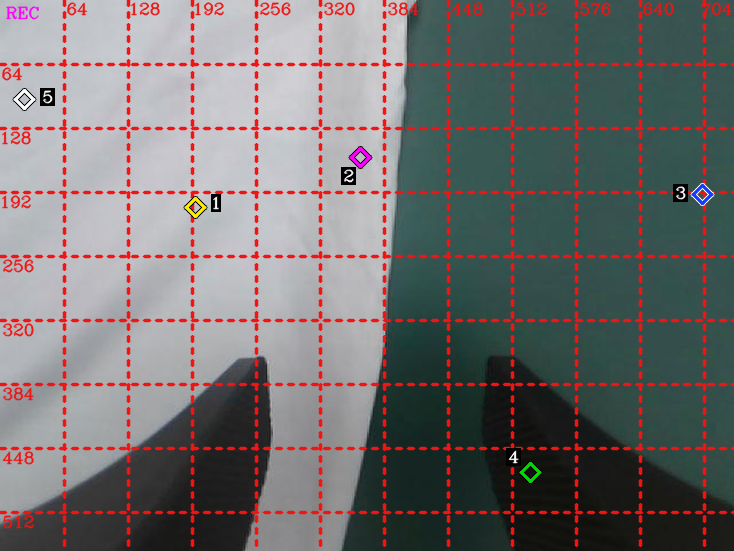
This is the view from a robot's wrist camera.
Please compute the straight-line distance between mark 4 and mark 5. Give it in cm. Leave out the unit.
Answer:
20.6
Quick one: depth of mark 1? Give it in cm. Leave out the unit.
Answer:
19.4
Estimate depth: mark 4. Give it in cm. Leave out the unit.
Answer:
9.2
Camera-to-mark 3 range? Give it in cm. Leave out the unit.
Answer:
18.3
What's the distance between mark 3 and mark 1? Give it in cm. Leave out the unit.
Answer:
16.6
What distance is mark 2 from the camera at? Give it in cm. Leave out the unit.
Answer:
19.3
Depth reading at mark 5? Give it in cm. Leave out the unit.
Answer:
20.4
